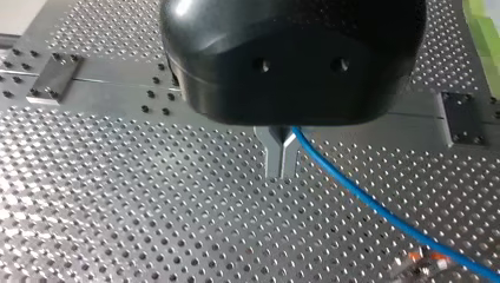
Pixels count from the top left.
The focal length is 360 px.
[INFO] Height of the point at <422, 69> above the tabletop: 0.00 meters
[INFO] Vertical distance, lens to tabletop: 0.41 meters
